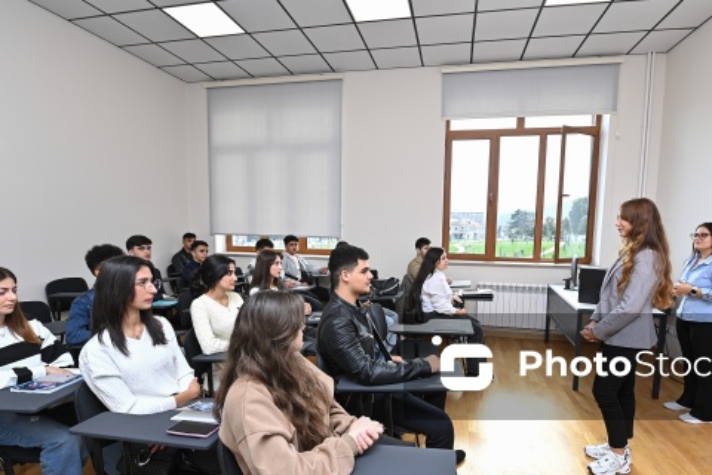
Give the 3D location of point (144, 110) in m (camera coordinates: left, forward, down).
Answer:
(2.67, 5.53, -1.59)

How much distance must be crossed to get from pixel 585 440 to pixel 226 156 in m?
5.53

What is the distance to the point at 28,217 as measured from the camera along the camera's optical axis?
405 centimetres

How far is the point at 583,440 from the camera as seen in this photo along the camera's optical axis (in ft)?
9.32

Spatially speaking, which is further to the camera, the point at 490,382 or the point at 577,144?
the point at 577,144

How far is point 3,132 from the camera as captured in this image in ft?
12.6

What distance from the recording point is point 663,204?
4750 mm

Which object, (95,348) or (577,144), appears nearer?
(95,348)

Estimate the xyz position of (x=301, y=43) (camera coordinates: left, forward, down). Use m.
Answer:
(0.60, 4.88, -2.15)

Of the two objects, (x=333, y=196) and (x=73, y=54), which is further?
(x=333, y=196)

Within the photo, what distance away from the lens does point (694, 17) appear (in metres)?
4.03

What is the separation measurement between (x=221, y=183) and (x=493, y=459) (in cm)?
516

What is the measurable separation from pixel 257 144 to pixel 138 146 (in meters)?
1.50

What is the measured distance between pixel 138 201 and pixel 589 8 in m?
5.34

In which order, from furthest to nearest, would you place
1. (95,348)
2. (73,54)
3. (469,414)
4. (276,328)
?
(73,54)
(469,414)
(95,348)
(276,328)

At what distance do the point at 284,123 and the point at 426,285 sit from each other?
129 inches

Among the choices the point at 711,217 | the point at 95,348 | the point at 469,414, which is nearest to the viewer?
the point at 95,348

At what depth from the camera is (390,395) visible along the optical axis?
199 cm

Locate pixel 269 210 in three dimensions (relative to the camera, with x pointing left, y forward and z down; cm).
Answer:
(124, 614, -38)

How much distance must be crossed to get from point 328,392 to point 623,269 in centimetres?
186

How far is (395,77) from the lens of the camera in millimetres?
5622

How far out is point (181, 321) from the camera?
3659 millimetres

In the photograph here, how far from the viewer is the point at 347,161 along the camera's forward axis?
5.81 meters
